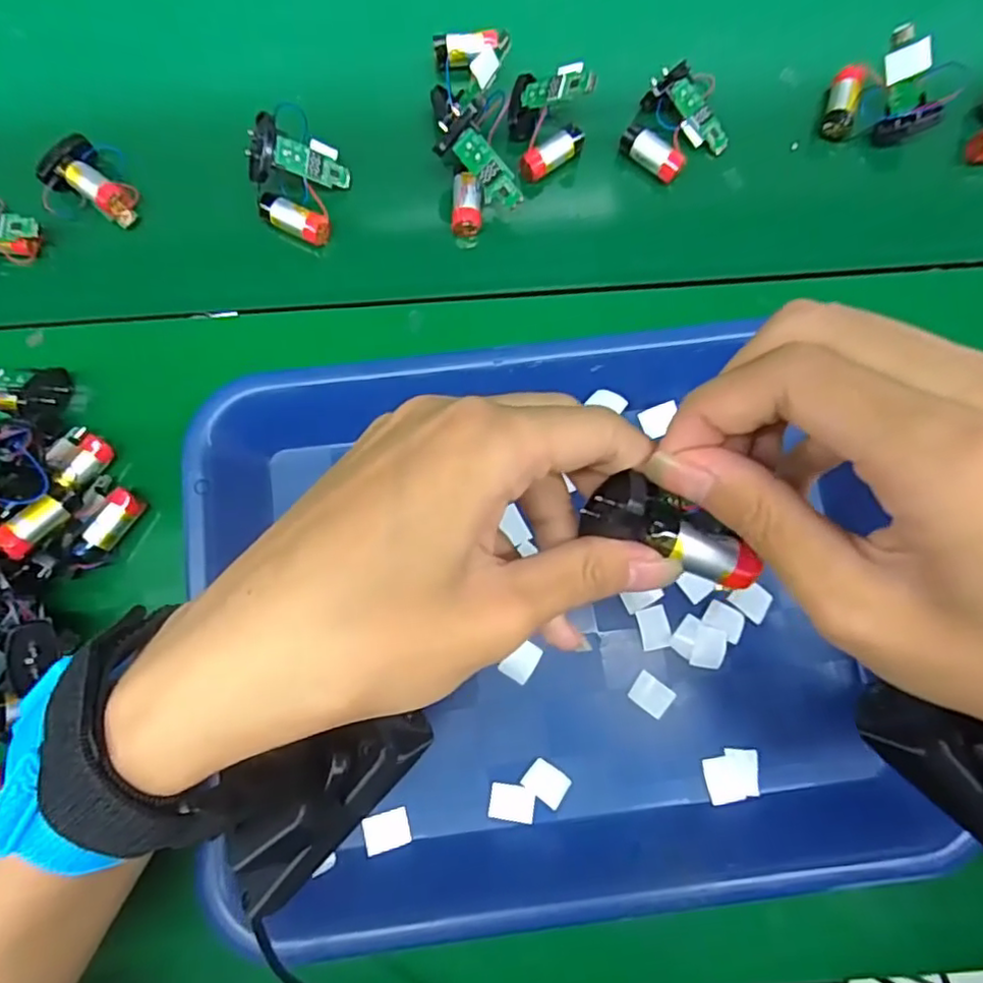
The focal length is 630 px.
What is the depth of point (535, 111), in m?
0.324
